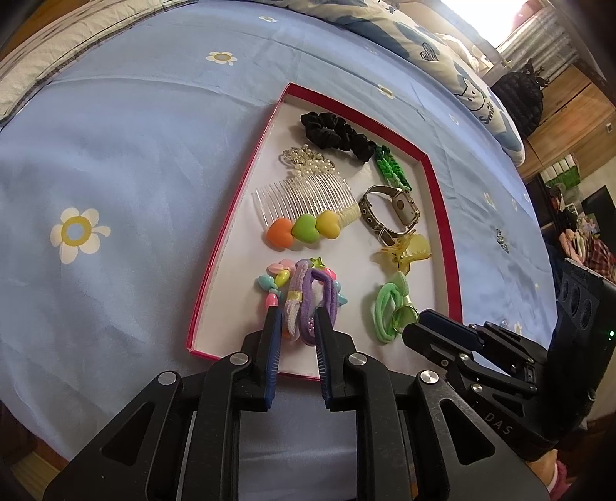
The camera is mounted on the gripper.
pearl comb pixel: column 304, row 189
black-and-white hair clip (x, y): Not in view
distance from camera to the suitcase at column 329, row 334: Suitcase not visible
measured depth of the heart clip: 0.16 metres
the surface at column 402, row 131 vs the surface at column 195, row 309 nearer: The surface at column 195, row 309
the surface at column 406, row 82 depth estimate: 0.47 metres
